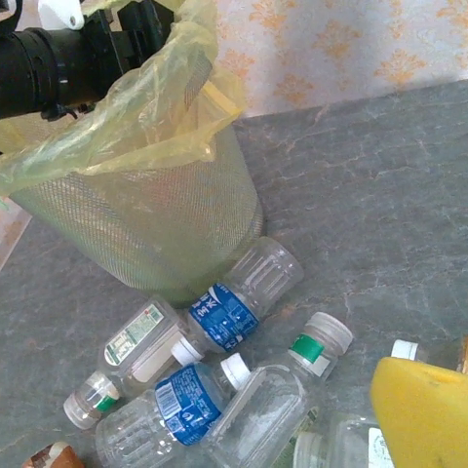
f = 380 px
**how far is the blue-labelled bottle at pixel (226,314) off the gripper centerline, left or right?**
4.4 centimeters right.

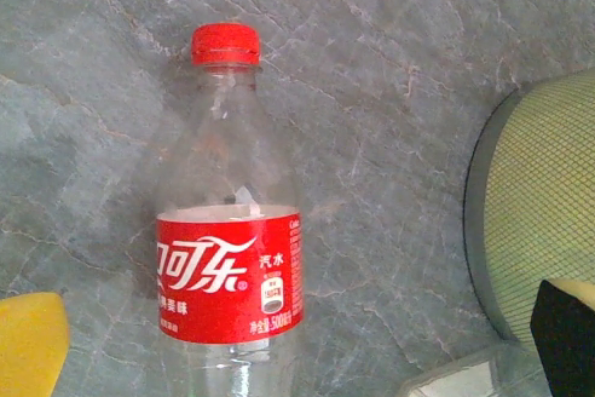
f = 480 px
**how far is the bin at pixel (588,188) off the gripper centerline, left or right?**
15.3 centimeters right.

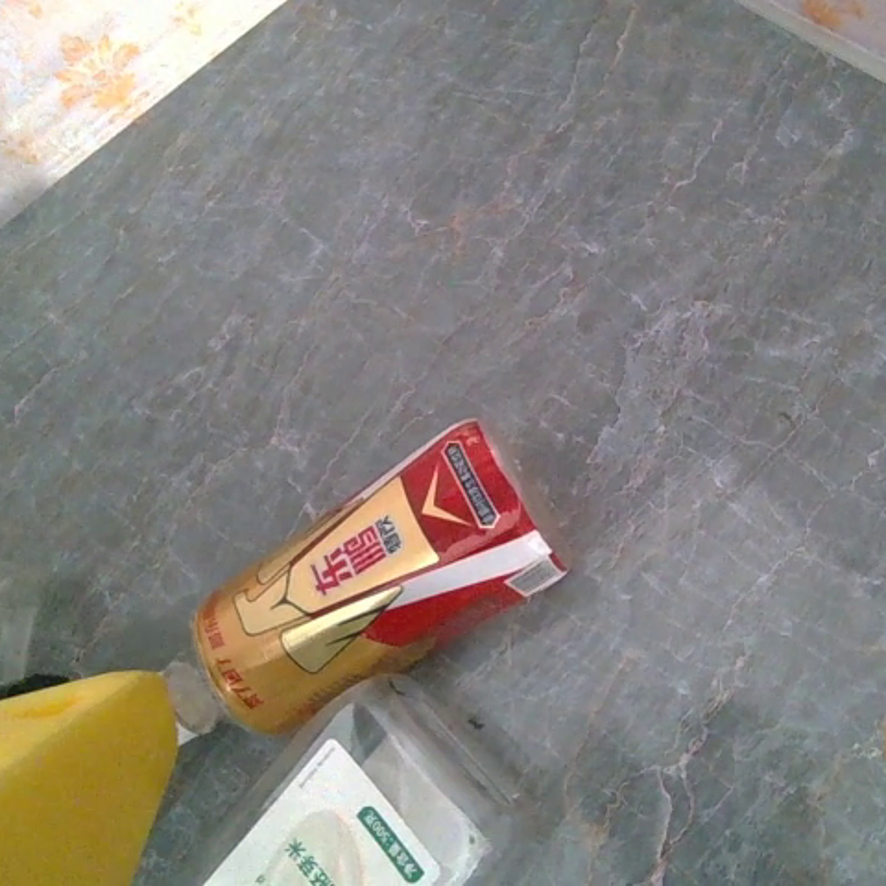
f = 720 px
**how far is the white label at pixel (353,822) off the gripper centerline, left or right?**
6.1 centimeters left.

